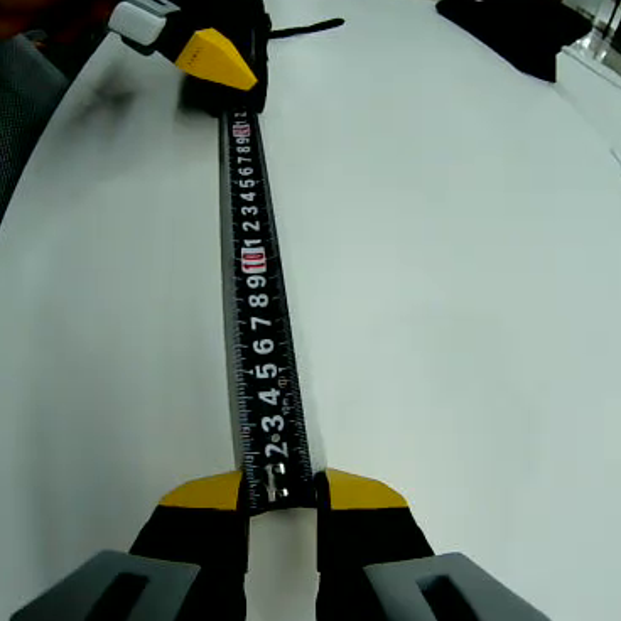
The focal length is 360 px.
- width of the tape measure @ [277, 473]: 0.9 inches.
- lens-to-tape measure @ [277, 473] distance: 4.2 inches.
